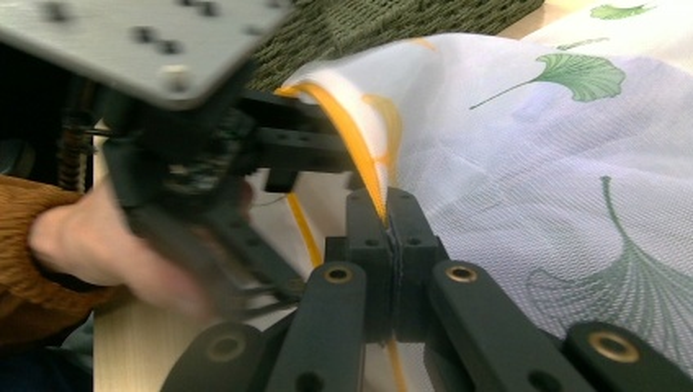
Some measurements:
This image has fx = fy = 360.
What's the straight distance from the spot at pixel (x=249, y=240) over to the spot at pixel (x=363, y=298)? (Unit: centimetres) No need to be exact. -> 9 cm
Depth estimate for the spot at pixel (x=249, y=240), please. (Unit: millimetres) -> 140 mm
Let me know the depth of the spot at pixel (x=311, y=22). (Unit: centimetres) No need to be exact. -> 26 cm
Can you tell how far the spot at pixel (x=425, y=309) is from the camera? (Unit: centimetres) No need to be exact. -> 8 cm
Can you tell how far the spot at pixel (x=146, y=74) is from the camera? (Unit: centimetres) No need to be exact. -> 9 cm
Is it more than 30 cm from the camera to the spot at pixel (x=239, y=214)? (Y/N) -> N
